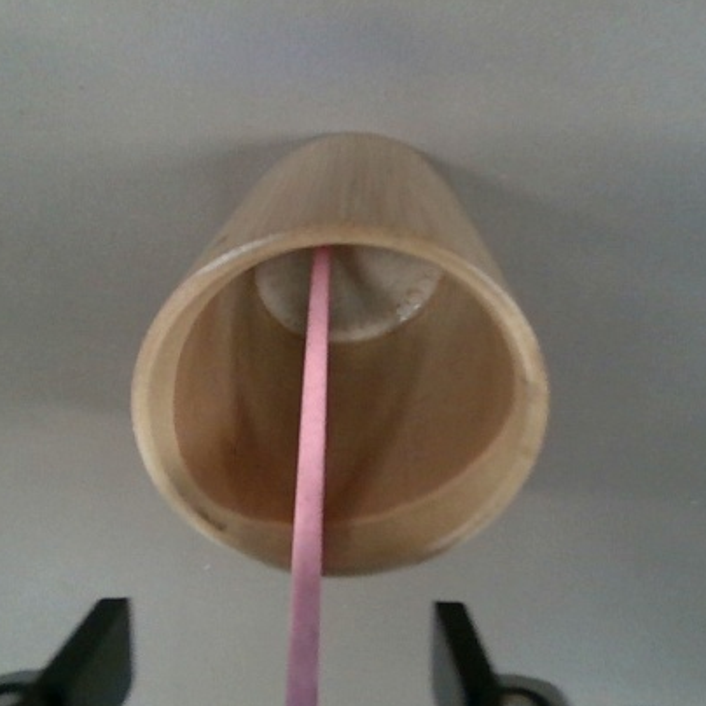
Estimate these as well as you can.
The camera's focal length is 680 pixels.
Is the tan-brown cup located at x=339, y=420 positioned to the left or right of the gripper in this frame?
right
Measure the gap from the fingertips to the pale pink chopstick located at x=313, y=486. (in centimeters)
3.7 cm
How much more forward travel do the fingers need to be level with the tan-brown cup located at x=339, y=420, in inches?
1.8 in
